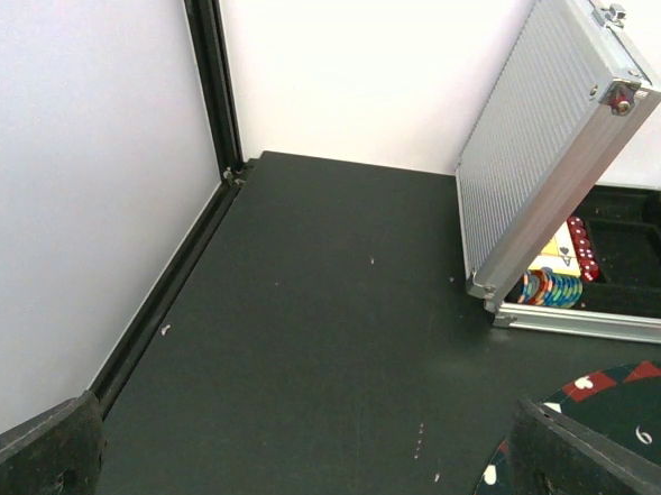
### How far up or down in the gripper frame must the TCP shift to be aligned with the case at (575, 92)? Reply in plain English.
Move 2 inches up.

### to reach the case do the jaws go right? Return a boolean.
True

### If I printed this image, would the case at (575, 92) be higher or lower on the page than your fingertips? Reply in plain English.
In the image, the case at (575, 92) appears higher than the fingertips.

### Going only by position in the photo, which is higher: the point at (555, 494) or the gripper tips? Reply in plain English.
The gripper tips are higher in the photo.

